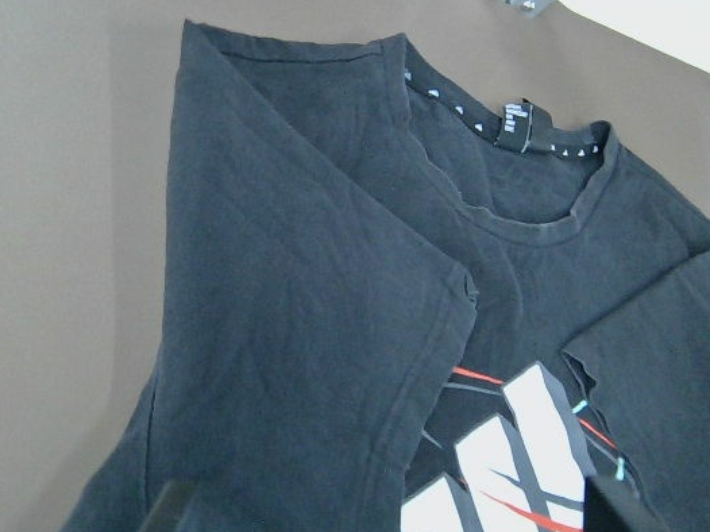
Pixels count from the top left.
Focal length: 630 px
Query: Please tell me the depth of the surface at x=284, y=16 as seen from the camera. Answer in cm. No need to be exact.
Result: 35 centimetres
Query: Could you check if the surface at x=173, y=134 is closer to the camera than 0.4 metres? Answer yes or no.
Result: Yes
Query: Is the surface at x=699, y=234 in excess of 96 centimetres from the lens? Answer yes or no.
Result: No
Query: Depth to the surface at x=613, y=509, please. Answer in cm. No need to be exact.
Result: 12 centimetres
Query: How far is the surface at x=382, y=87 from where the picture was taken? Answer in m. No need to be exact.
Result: 0.35 metres
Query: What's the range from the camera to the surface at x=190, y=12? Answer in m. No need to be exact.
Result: 0.33 metres
